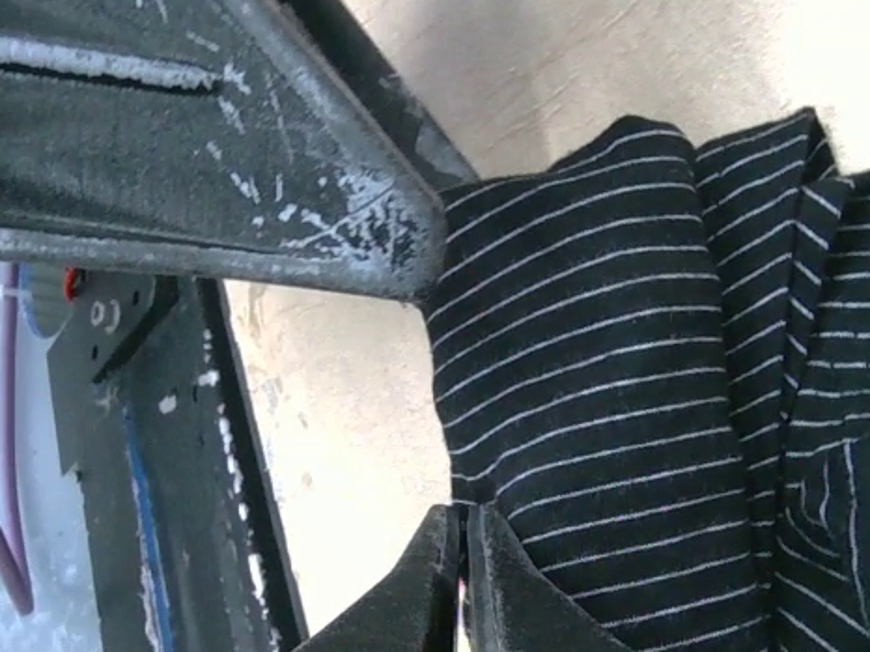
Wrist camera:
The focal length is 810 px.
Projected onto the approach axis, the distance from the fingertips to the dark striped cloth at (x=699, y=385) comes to 7 mm.
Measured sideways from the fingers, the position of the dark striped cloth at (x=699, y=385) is 38 mm right.
